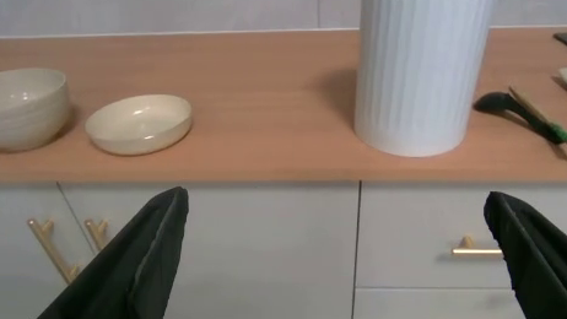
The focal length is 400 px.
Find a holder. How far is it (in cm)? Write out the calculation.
Pixel: (422, 65)
Edges: (358, 69), (478, 75)
Size in the image = sqrt((478 - 358)^2 + (75 - 69)^2) = 120 px
Real size: about 13.3 cm
Distance from the camera = focal length * real size / size in the image = 400 * 13.3 / 120 = 44.3 cm
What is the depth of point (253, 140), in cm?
52.2
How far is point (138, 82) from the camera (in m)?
0.702
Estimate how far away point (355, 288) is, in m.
0.628
